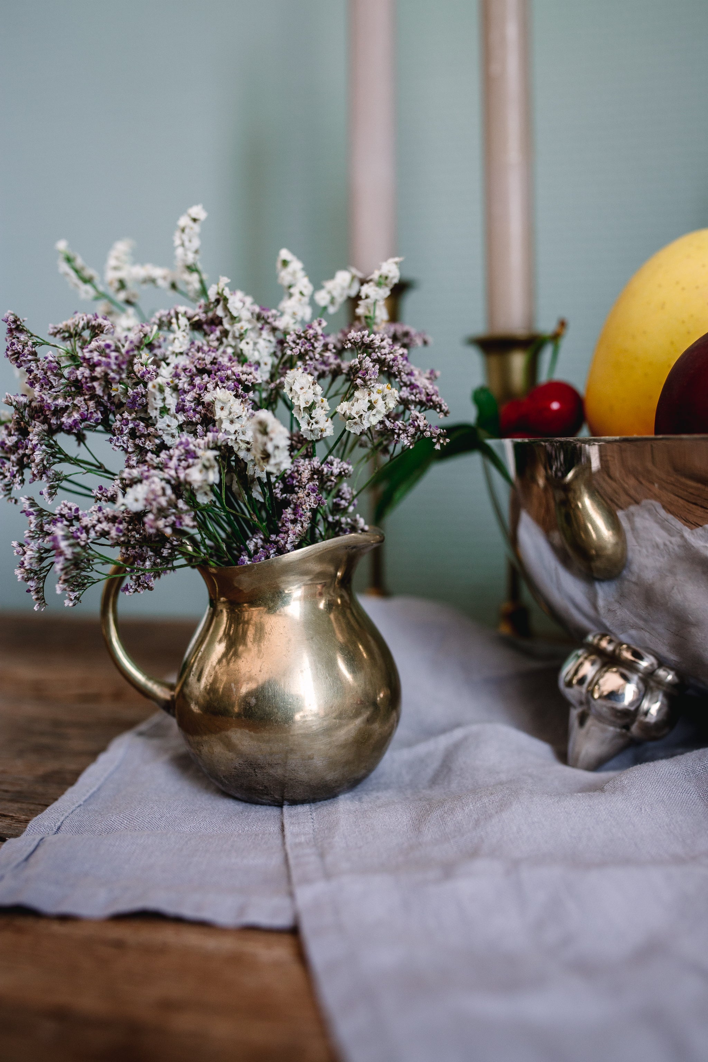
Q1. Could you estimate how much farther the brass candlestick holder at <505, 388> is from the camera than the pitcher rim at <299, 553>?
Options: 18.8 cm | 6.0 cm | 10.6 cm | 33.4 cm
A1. 18.8 cm

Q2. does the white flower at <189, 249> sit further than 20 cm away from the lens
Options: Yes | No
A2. Yes

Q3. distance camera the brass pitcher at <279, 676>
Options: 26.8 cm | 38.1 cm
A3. 38.1 cm

